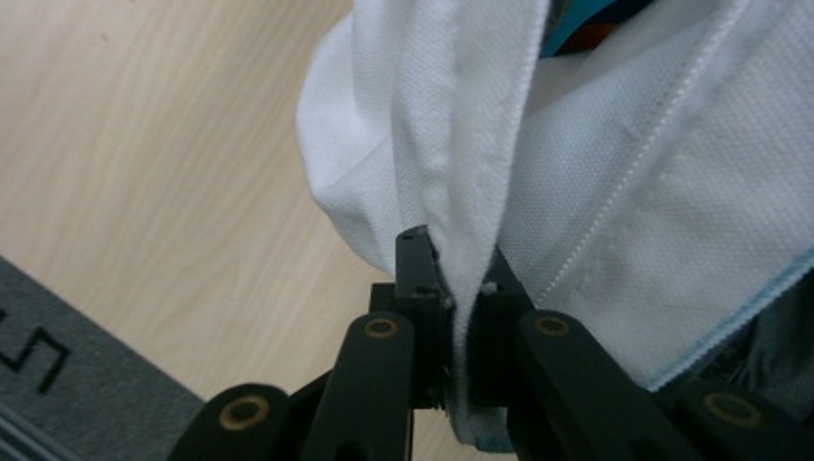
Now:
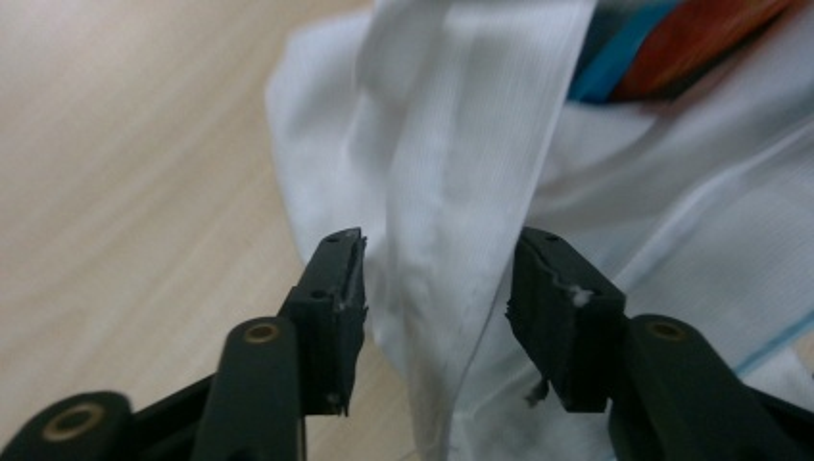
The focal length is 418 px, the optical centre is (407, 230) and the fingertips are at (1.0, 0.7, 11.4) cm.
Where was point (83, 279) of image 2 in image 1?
[230, 240]
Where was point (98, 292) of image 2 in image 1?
[242, 248]
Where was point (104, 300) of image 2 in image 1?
[246, 252]
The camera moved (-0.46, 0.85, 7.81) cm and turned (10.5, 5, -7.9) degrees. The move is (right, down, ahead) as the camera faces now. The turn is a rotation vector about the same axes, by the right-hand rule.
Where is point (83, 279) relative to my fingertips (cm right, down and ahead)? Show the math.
In image 1: (230, 240)
Lens distortion: small
Without the rotation = (230, 240) rotated by (-10.5, -5, 7.9) degrees = (177, 291)
Disparity in x = 177 − 83 = 94 px
Pixels from centre = 177 − 407 = -230 px
Depth = (focal length × move right − pixels from centre × move ahead) ÷ disparity = (418 × (-0.46) − (-230) × 7.81) ÷ 94 = (-192.28 − (-1796.3)) ÷ 94 = 1604.02 ÷ 94 = 17.1 cm
Right of the camera = (x − centre x) × depth ÷ focal length = (83 − 407) × 17.1 ÷ 418 = -13.3 cm
Down from the camera = (y − centre y) × depth ÷ focal length = (279 − 230) × 17.1 ÷ 418 = 2.0 cm
Offset = (right, down, depth) − fingertips = (-13.3, 2.0, 17.1) − (1.0, 0.7, 11.4) = (-14.3, 1.3, 5.7) cm
Between the fingers? no
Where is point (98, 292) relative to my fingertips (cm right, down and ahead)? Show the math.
In image 1: (242, 248)
Lens distortion: small
Without the rotation = (242, 248) rotated by (-10.5, -5, 7.9) degrees = (188, 301)
Disparity in x = 188 − 98 = 90 px
Pixels from centre = 188 − 407 = -219 px
Depth = (focal length × move right − pixels from centre × move ahead) ÷ disparity = (418 × (-0.46) − (-219) × 7.81) ÷ 90 = (-192.28 − (-1710.39)) ÷ 90 = 1518.11 ÷ 90 = 16.9 cm
Right of the camera = (x − centre x) × depth ÷ focal length = (98 − 407) × 16.9 ÷ 418 = -12.5 cm
Down from the camera = (y − centre y) × depth ÷ focal length = (292 − 230) × 16.9 ÷ 418 = 2.5 cm
Offset = (right, down, depth) − fingertips = (-12.5, 2.5, 16.9) − (1.0, 0.7, 11.4) = (-13.5, 1.8, 5.5) cm
Between the fingers? no
